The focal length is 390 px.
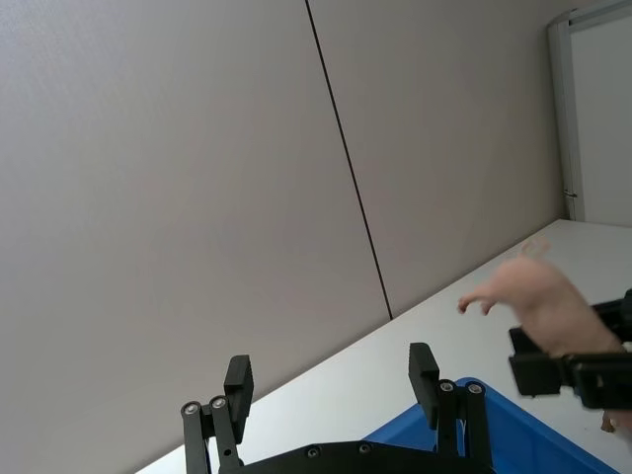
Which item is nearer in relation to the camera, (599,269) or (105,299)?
(105,299)

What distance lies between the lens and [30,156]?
14.65 inches

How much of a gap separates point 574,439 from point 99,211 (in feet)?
1.670

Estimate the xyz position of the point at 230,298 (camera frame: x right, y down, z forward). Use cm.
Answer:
(-10.8, 8.4, 48.3)

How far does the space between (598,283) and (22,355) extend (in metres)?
0.711

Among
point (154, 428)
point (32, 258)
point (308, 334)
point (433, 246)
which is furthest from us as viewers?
point (433, 246)

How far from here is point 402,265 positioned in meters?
0.602

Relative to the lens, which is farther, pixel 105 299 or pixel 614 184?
pixel 614 184

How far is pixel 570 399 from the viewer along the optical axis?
388 millimetres

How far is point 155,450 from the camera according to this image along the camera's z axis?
0.463 m

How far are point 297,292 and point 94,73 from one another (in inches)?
13.43

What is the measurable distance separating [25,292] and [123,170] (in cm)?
15.5

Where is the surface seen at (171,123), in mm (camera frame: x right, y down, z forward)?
(-161, -118, 426)

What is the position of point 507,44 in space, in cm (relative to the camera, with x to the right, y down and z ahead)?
(31.2, -30.8, 63.6)

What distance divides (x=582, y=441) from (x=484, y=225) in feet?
1.267

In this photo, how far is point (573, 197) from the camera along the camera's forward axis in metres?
0.705

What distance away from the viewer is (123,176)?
411mm

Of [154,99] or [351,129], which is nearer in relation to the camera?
[154,99]

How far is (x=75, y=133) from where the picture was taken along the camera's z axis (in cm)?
38.7

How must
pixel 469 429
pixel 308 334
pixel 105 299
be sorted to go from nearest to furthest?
pixel 469 429 → pixel 105 299 → pixel 308 334

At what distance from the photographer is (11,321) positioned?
15.00 inches

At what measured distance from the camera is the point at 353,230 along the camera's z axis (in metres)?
0.552

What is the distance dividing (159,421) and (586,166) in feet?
2.508
